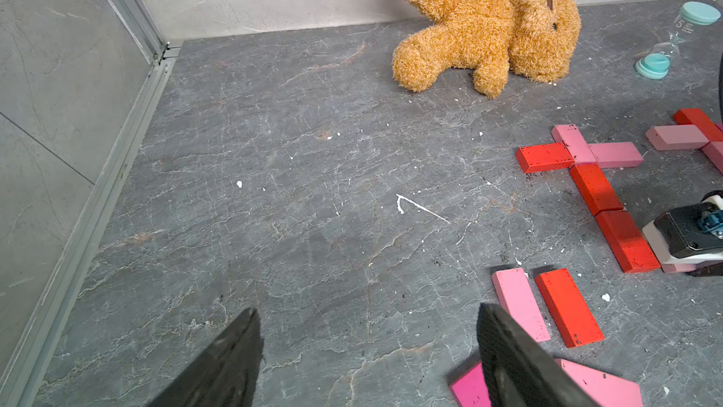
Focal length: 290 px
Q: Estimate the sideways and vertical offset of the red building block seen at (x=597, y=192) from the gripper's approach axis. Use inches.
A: Right: 10.4 inches, down: 3.6 inches.
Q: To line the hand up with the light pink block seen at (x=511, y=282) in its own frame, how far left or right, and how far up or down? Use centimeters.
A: Right: 13.7 centimeters, down: 13.7 centimeters.
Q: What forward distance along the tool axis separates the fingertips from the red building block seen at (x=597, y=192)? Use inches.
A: Roughly 8.8 inches.
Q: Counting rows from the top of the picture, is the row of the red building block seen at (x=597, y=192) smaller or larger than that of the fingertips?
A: Smaller.
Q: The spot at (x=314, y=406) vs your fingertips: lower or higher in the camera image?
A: Lower.
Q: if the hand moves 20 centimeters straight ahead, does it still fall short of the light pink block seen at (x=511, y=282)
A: No.
